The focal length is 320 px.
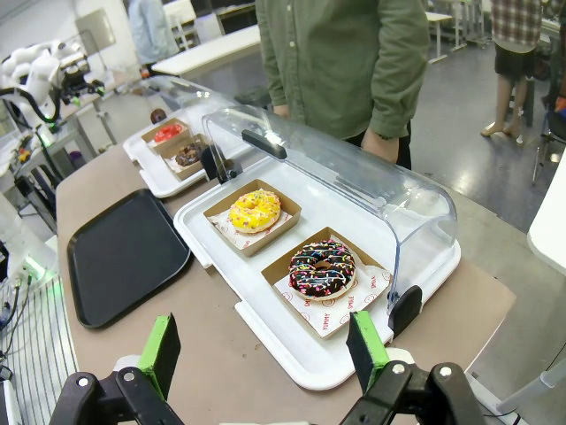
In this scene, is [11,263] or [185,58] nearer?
[11,263]

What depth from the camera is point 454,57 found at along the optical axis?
130.46 inches

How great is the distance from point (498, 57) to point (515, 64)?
0.140 metres

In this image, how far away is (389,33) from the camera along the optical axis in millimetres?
509

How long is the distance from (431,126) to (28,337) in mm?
2675

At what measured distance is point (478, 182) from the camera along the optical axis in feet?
5.615

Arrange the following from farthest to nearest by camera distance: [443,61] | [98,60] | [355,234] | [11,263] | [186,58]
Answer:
[98,60], [443,61], [186,58], [11,263], [355,234]

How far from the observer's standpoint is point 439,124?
224.0 centimetres

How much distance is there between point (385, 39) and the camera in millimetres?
524

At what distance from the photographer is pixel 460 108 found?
235.7 cm

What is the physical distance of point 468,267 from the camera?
423mm

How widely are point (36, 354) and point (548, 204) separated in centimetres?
122.7

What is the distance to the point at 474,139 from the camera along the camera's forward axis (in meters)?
2.026

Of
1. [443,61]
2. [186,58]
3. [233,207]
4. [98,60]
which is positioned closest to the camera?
[233,207]

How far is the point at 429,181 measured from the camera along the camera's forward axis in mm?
341

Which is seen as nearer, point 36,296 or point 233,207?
point 233,207

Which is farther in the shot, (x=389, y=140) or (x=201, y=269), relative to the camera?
(x=389, y=140)

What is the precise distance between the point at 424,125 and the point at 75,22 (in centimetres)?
448.3

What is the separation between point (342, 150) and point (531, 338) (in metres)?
1.289

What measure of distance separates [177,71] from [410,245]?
1460mm

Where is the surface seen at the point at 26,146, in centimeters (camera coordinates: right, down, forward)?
(-179.2, -50.5, 168.0)

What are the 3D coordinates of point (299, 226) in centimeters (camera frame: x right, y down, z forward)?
(2.8, 1.3, 55.6)

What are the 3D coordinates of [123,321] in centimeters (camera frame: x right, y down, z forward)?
(-27.5, 17.7, 48.4)
